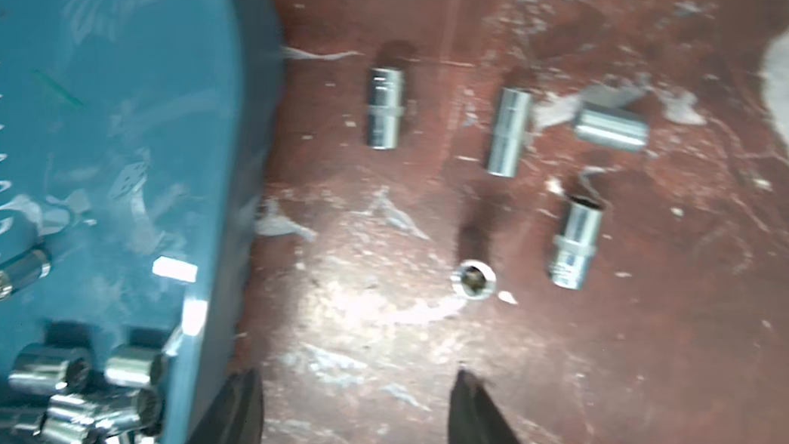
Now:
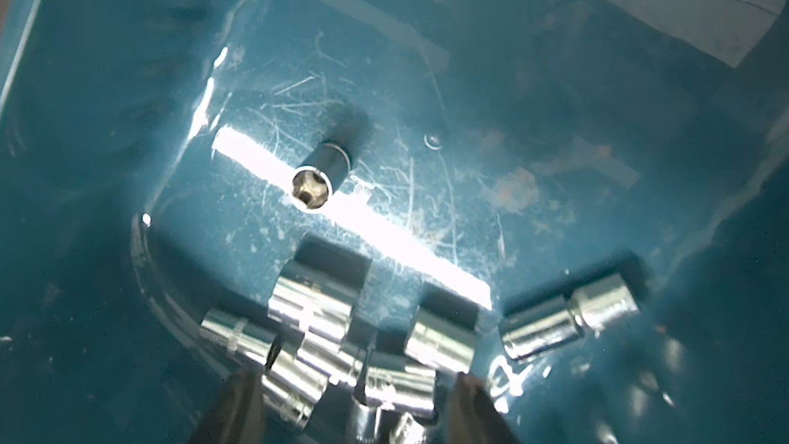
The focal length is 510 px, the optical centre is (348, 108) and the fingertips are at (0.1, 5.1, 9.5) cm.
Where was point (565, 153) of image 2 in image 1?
[160, 198]
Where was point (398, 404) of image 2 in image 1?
[117, 425]
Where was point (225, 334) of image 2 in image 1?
[10, 419]
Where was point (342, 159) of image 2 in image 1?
[41, 257]
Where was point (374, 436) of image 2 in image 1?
out of view
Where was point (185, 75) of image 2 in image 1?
out of view
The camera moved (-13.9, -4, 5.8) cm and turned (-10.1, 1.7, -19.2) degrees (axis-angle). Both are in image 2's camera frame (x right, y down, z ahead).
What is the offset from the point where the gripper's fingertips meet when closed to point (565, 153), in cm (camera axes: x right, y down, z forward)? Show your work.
In image 1: (160, 198)
Lens distortion: small
With the camera's turn undone = (160, 198) rotated by (10.1, -1.7, 19.2) degrees = (139, 40)
Shift in x = 139 - 565 = -426 px
Pixels from centre = 139 - 348 = -209 px
Depth = (focal length * move right - pixels from centre * move ahead) / shift = (510 * (-13.9) - (-209) * 5.8) / (-426) = (-7089 - (-1212.2)) / (-426) = -5876.8 / (-426) = 13.8 cm
Right of the camera = (x - centre x) * depth / focal length = (565 - 348) * 13.8 / 510 = 5.9 cm
Down from the camera = (y - centre y) * depth / focal length = (153 - 108) * 13.8 / 510 = 1.2 cm
From the fingertips = (right, down, depth) - fingertips = (5.9, 1.2, 13.8) - (0.1, 5.1, 9.5) = (5.8, -3.9, 4.3) cm
Would closing now pinch that exact spot? no
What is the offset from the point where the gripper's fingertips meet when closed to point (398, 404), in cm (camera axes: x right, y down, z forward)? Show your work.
In image 1: (117, 425)
Lens distortion: small
With the camera's turn undone = (117, 425) rotated by (10.1, -1.7, 19.2) degrees = (44, 230)
Shift in x = 44 - 398 = -354 px
Pixels from centre = 44 - 348 = -304 px
Depth = (focal length * move right - pixels from centre * move ahead) / shift = (510 * (-13.9) - (-304) * 5.8) / (-354) = (-7089 - (-1763.2)) / (-354) = -5325.8 / (-354) = 15.0 cm
Right of the camera ≈ 1.5 cm
Down from the camera ≈ 8.1 cm
From the fingertips = (right, down, depth) - fingertips = (1.5, 8.1, 15.0) - (0.1, 5.1, 9.5) = (1.4, 3.0, 5.5) cm
Would closing now pinch that exact spot? no
